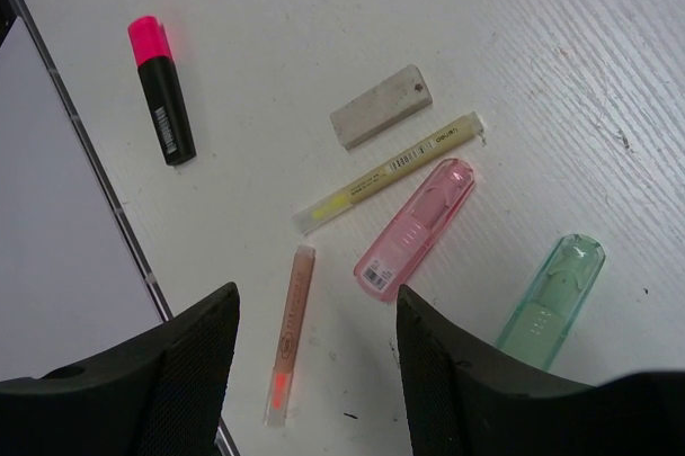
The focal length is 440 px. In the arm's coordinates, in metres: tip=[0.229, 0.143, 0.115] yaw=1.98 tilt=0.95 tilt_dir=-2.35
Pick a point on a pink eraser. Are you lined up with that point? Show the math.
Pink eraser: at (415, 231)
Where the gripper would land if it went straight down: (404, 272)
Gap right in the picture ≈ 0.005 m
Gap up in the picture ≈ 0.023 m
Picture right, in the arm's axes = (cos(yaw), sin(yaw)) = (cos(1.98), sin(1.98)) = (-0.398, 0.917)
Picture up, in the arm's axes = (-sin(yaw), cos(yaw)) = (-0.917, -0.398)
Move = gap right · picture right + gap up · picture up = 0.005 · (-0.398, 0.917) + 0.023 · (-0.917, -0.398) = (-0.023, -0.005) m
Target = tip + move = (0.229, 0.143) + (-0.023, -0.005) = (0.206, 0.138) m
Distance to move = √((-0.023)² + (-0.005)²) = 0.024 m
Lined up (within 0.02 m)? 0.024 ≥ 0.02, so no
